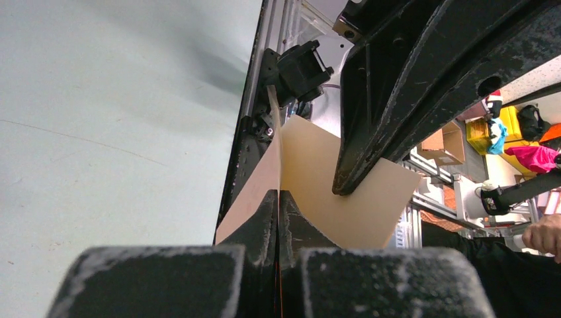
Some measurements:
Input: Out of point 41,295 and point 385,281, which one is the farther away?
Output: point 41,295
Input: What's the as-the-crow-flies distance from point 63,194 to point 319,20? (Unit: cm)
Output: 66.8 centimetres
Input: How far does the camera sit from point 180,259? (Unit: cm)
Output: 3.3 centimetres
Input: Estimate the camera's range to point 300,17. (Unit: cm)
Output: 68.7 centimetres
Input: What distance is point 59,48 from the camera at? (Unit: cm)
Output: 37.0 centimetres
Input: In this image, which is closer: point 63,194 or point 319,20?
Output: point 63,194
